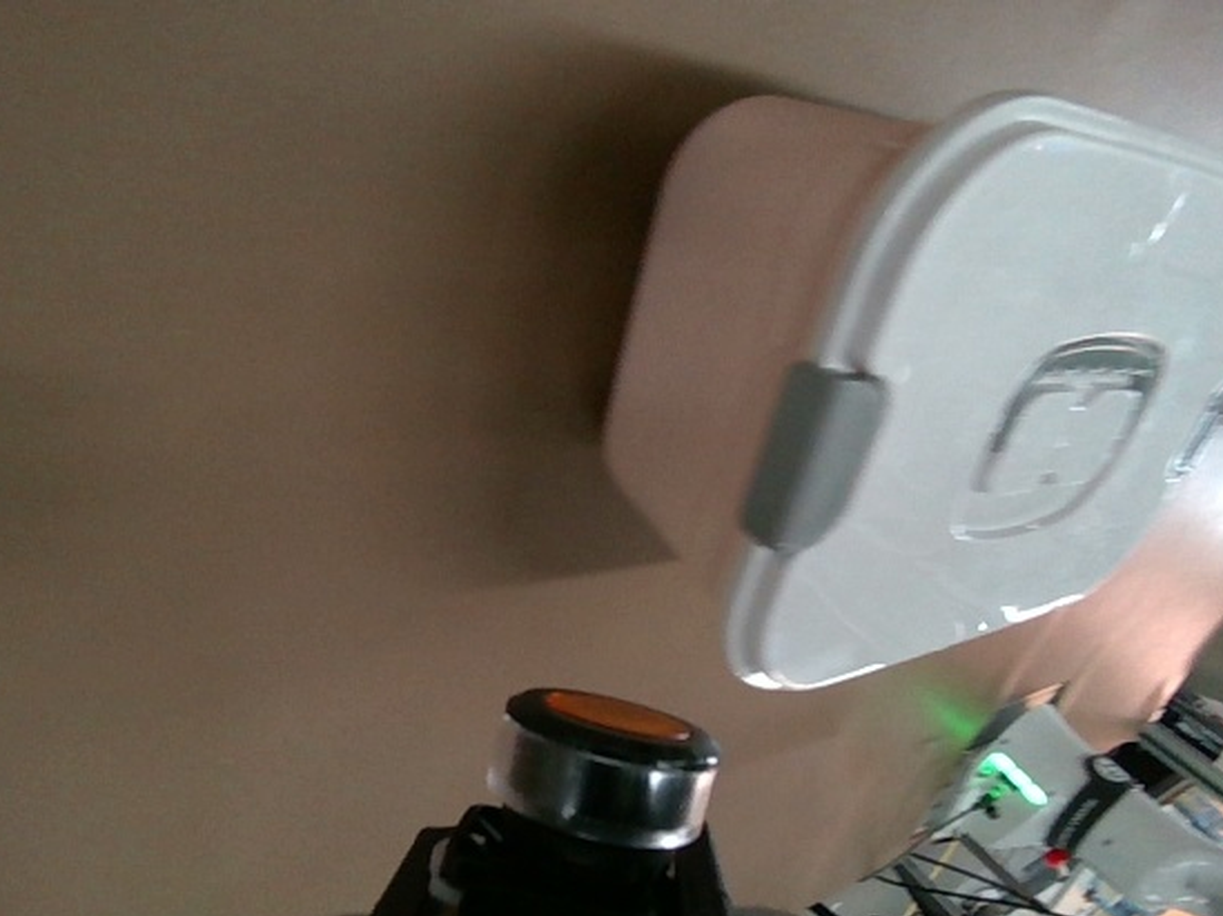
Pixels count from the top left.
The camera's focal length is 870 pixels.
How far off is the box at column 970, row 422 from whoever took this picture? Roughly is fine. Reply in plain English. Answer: From the viewpoint of this photo, the box at column 970, row 422 is 13 inches away.
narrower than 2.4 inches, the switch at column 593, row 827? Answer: yes
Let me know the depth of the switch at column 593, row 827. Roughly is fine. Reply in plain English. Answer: Seen from the camera, the switch at column 593, row 827 lies at a depth of 5 inches.
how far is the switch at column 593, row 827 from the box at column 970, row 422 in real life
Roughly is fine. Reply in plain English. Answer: A straight line from the box at column 970, row 422 to the switch at column 593, row 827 would be 10 inches long.
